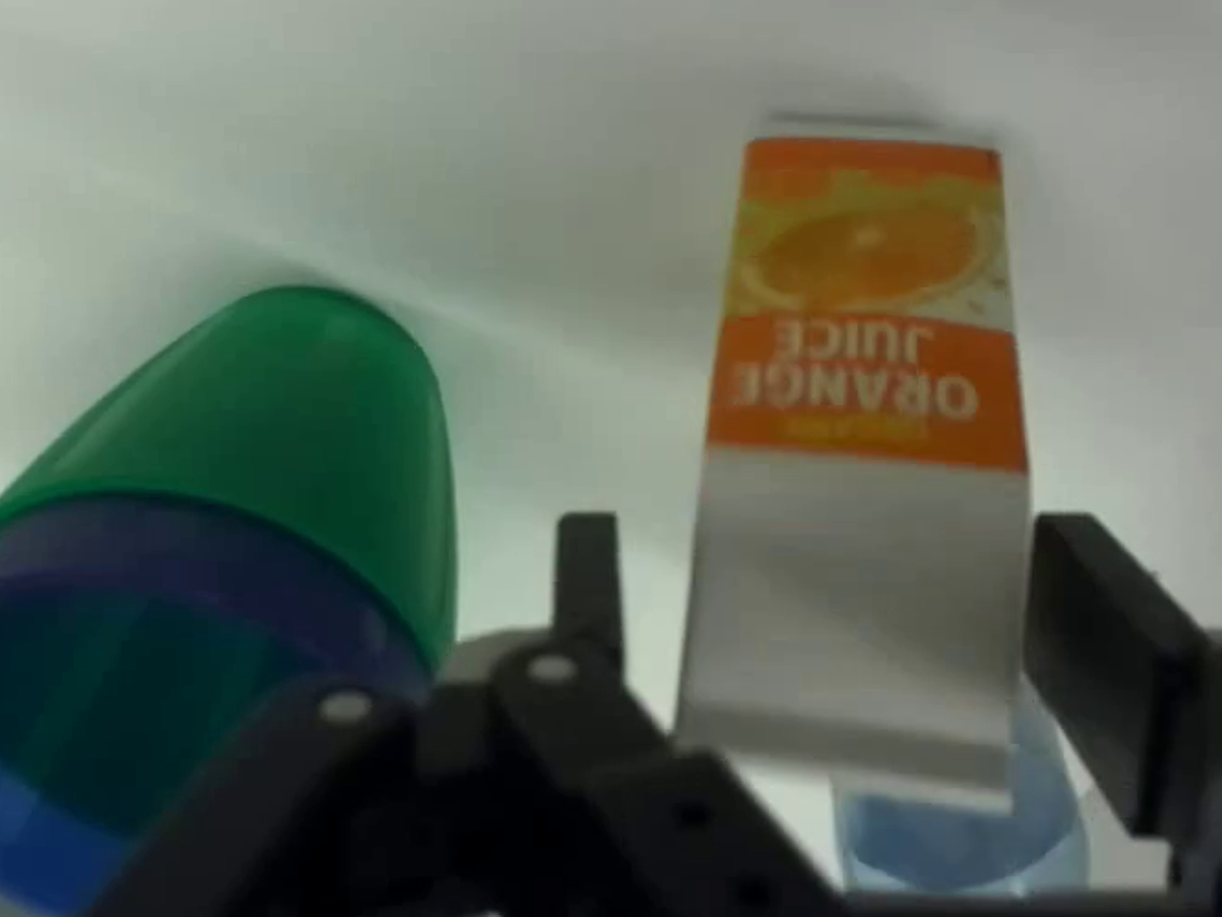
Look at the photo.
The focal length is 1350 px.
- Before the grasp: does the boxy orange juice carton fit within a 0.02 metres grip aperture? (Y/N)
= N
